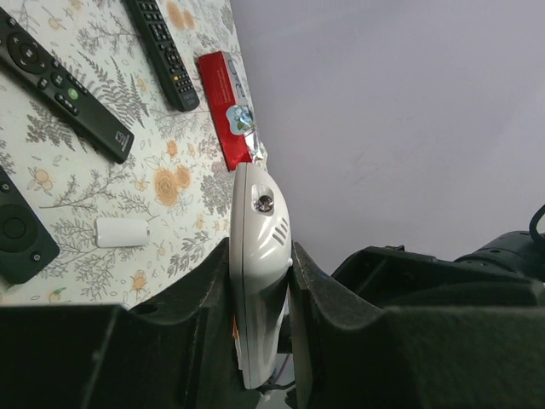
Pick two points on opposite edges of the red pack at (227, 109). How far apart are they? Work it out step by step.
Actual span ~ 6.1 cm
Edges: (212, 114), (247, 104)
Span in pixels = sqrt((247 - 212)**2 + (114 - 104)**2) = 36 px
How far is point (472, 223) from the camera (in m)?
0.69
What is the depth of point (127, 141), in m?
0.33
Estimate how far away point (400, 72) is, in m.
0.67
